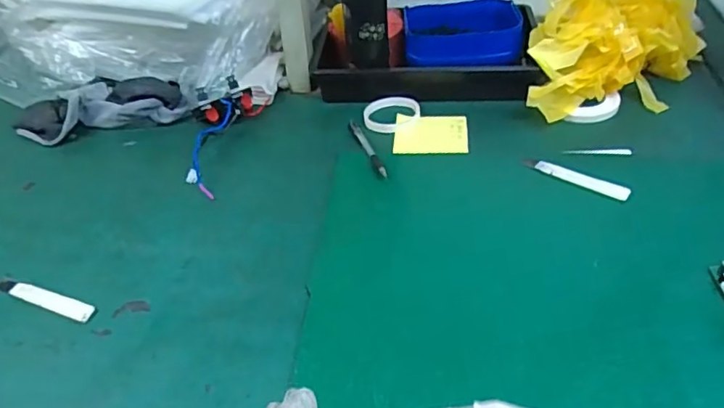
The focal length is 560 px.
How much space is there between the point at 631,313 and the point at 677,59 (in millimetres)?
523

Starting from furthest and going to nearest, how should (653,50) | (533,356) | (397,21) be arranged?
(397,21), (653,50), (533,356)

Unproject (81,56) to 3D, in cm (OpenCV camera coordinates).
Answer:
(-51.4, -26.9, 102.4)

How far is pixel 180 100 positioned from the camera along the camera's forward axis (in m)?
0.913

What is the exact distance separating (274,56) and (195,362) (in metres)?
0.577

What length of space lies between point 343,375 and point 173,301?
217 mm

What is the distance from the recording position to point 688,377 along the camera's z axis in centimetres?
50.4

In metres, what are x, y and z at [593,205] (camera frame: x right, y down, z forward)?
(0.287, 0.002, 0.691)

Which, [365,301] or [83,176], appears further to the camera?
[83,176]

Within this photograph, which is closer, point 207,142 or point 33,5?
point 207,142

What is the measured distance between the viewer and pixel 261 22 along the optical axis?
37.41 inches

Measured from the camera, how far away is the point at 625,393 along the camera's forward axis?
0.500m

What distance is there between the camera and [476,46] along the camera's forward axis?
37.04 inches

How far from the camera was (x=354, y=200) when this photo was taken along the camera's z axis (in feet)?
2.372

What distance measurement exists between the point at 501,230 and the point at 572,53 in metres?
0.333

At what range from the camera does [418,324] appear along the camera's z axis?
57.9 cm

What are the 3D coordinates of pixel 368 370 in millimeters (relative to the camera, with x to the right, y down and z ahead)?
(6, 161, 542)

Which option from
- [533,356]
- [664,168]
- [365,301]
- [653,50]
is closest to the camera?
[533,356]

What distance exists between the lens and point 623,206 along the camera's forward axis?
0.691 metres

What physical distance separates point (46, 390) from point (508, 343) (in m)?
0.454

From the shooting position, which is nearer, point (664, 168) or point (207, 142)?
point (664, 168)

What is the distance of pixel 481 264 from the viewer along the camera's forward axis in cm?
63.4

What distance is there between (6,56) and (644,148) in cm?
109.9
